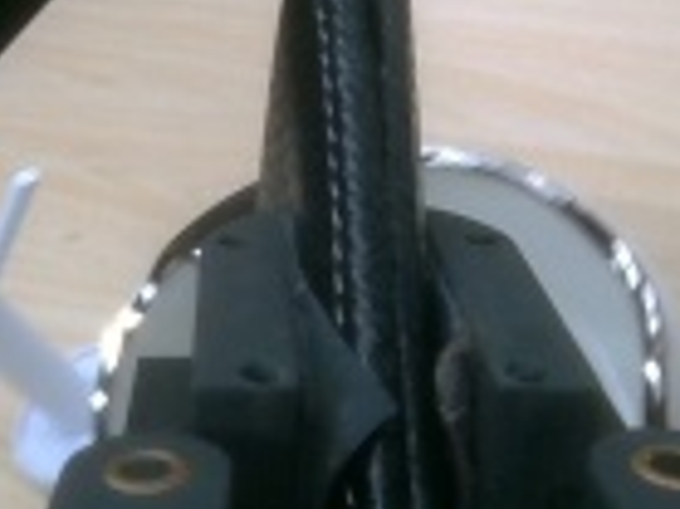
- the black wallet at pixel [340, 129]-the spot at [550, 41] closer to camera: the black wallet at pixel [340, 129]
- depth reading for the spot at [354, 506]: 8.2 cm
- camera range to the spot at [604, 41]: 41.3 cm
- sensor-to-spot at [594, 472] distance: 7.2 cm
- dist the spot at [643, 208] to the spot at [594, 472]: 29.4 cm
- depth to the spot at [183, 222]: 44.9 cm
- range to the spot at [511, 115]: 40.8 cm
